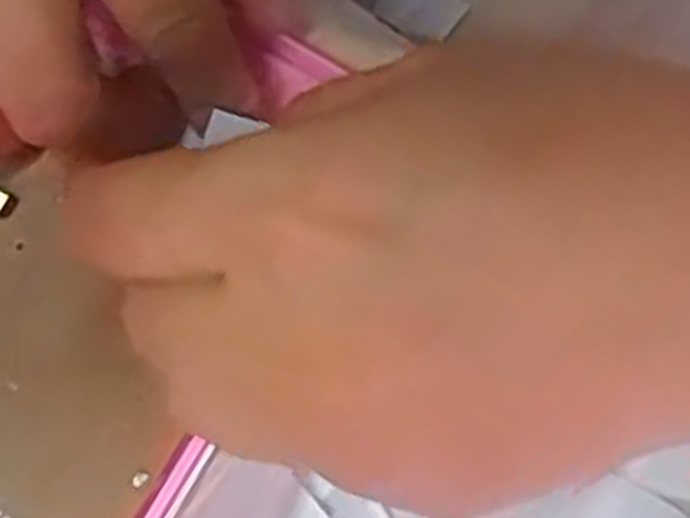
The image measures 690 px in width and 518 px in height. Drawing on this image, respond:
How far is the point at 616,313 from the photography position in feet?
0.594

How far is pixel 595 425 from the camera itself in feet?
0.624

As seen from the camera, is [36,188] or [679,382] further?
[36,188]

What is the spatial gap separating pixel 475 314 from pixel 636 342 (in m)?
0.026

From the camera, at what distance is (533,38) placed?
35.4 centimetres

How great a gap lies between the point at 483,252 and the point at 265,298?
1.38 inches

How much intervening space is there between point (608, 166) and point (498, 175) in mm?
17

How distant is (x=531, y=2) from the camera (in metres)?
0.354

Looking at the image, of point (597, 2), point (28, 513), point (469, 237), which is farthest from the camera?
point (597, 2)

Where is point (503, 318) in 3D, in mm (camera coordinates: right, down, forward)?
(24, 9, 180)

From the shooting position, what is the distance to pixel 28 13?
0.693 feet

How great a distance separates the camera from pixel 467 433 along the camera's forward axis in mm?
188

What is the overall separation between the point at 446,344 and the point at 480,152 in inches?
1.19

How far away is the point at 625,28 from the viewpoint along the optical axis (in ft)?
1.168

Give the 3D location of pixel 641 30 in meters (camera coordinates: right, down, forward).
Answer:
(0.092, -0.071, 0.356)

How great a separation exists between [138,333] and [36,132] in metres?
0.045

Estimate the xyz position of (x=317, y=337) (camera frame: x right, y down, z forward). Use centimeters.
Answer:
(-0.4, 1.2, 18.0)

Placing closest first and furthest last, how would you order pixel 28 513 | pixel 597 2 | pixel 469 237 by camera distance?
pixel 469 237, pixel 28 513, pixel 597 2

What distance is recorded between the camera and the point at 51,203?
25.7 centimetres

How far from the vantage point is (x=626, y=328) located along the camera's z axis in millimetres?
182

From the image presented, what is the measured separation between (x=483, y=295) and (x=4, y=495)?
0.126m

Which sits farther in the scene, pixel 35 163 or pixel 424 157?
pixel 35 163
